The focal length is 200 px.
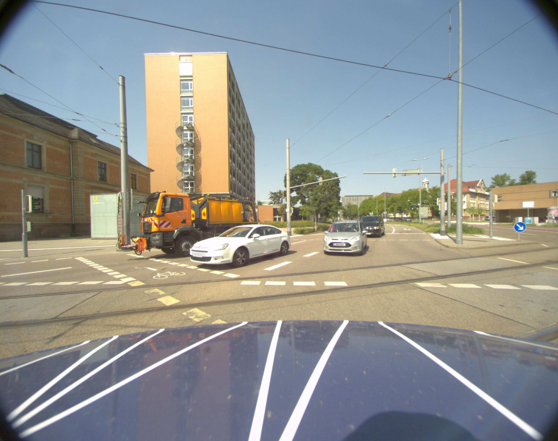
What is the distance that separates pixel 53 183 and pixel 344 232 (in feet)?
94.9

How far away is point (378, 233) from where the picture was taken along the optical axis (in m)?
16.9

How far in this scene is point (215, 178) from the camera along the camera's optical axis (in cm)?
4279

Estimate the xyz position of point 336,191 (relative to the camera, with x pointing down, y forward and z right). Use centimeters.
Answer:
(-902, 5604, 1622)

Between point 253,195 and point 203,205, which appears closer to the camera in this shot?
point 203,205

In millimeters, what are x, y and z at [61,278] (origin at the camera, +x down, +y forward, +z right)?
(1823, 6468, -7204)

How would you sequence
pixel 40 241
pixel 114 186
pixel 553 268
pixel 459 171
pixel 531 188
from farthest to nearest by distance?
pixel 531 188, pixel 114 186, pixel 40 241, pixel 459 171, pixel 553 268

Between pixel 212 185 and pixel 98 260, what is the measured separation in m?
34.8

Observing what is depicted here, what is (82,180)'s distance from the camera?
22.3m

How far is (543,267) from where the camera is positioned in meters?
6.70

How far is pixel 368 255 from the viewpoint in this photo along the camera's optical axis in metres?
9.97

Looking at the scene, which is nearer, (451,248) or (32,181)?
(451,248)

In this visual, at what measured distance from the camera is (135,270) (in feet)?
23.9

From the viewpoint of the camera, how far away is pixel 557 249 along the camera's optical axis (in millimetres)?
10351

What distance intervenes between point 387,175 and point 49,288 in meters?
21.3

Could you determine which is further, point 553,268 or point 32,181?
point 32,181

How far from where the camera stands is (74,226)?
22.0m

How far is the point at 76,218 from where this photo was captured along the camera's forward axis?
22.2 m

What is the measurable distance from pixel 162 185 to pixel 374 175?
1677 inches

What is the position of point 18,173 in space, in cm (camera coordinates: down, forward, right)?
(-443, 1758, -2346)

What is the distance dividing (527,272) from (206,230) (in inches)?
490

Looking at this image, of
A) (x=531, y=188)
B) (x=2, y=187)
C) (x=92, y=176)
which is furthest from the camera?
(x=531, y=188)

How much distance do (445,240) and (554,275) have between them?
10.1m
